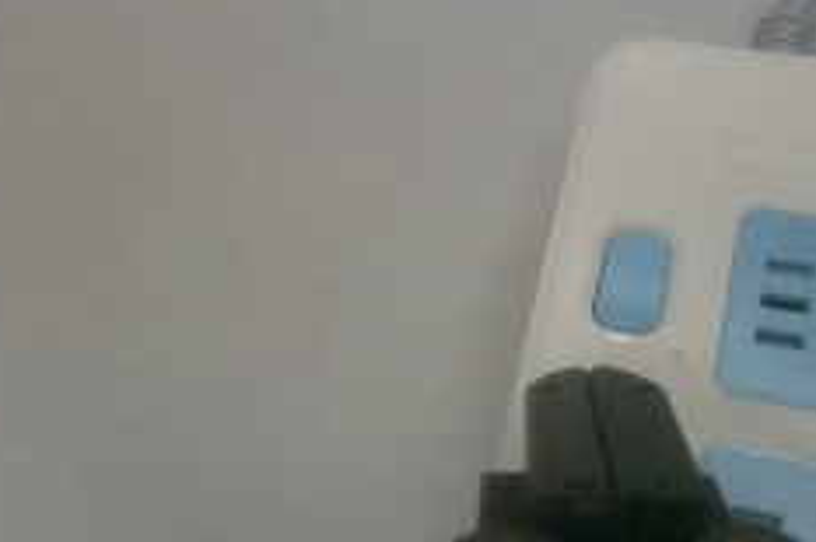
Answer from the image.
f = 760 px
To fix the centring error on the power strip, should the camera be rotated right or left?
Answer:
Right.
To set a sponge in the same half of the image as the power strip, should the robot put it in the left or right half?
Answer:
Right.
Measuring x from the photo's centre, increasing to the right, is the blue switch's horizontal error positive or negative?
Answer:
Positive.
